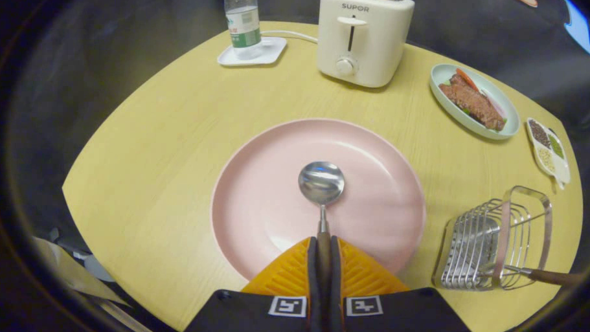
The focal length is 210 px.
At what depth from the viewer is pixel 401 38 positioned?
227mm

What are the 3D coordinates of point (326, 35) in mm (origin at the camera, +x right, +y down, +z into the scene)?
(37, -216, 248)

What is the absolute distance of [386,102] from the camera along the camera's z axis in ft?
0.937

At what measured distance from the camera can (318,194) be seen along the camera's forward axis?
0.206 meters

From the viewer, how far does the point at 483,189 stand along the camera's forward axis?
0.196 metres

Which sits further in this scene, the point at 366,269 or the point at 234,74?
the point at 234,74

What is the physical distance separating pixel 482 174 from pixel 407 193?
0.141 meters

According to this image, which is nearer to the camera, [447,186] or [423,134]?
[447,186]

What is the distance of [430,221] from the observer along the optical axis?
0.192 metres

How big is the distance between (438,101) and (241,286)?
1.348 feet

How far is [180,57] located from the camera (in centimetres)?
44.3

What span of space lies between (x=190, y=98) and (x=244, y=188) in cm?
24.1

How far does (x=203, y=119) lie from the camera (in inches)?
11.75

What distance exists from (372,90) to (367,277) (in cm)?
30.9

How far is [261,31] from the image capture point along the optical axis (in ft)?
1.561

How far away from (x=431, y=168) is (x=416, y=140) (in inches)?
1.95

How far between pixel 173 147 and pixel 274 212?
0.194 metres

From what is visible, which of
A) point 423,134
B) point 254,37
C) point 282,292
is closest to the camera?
point 282,292

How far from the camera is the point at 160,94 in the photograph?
356 millimetres

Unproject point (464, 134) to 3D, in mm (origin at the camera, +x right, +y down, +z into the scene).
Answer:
(254, -53, 244)

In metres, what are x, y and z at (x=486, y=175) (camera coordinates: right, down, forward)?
(0.263, 0.019, 0.205)

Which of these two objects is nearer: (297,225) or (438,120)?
(297,225)

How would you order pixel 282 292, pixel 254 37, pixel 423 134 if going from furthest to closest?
pixel 254 37, pixel 423 134, pixel 282 292
